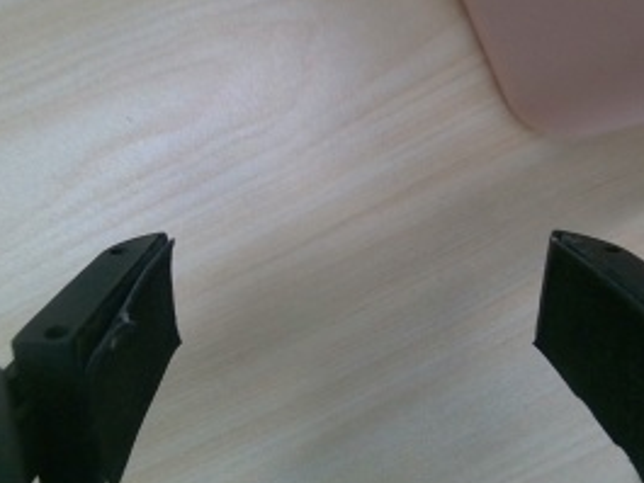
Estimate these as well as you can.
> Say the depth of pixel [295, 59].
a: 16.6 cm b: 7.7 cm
a: 16.6 cm
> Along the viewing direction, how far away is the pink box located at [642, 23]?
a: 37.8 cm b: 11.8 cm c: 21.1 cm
b: 11.8 cm
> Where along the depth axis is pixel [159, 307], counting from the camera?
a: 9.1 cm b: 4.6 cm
a: 9.1 cm
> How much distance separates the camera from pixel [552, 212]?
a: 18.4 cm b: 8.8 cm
a: 18.4 cm
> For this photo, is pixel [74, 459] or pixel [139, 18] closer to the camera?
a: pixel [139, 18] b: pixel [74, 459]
b: pixel [74, 459]
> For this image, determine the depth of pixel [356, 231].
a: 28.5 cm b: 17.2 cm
b: 17.2 cm
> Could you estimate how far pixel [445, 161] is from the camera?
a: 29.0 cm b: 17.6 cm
b: 17.6 cm
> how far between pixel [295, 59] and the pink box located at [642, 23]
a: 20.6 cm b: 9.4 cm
b: 9.4 cm
